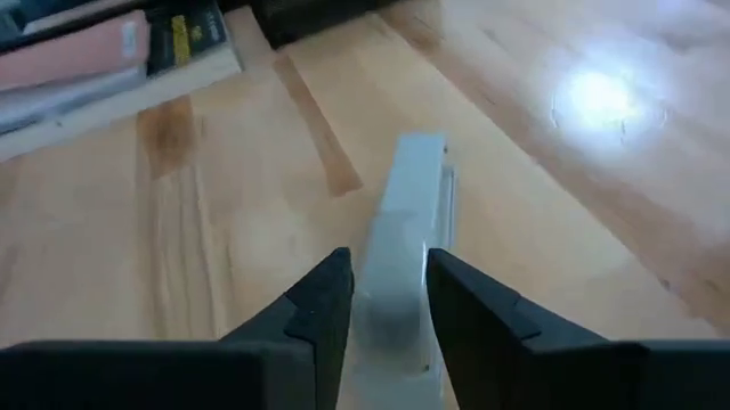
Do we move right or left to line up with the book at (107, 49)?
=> left
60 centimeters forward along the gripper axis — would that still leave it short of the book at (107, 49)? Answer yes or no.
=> No.
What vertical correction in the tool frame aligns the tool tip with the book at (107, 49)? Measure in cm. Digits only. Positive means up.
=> +6.9
